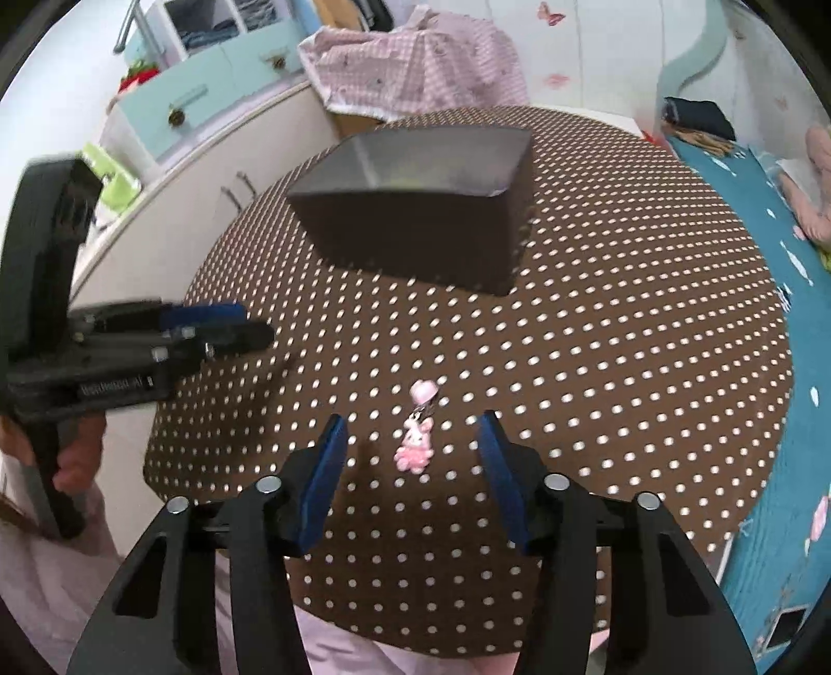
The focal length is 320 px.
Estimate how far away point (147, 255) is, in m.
0.577
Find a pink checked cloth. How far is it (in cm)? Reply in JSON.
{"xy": [382, 71], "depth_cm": 70.8}
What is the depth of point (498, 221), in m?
0.138
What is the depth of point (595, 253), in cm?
18.2
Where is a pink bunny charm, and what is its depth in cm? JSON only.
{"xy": [414, 455], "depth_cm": 14.0}
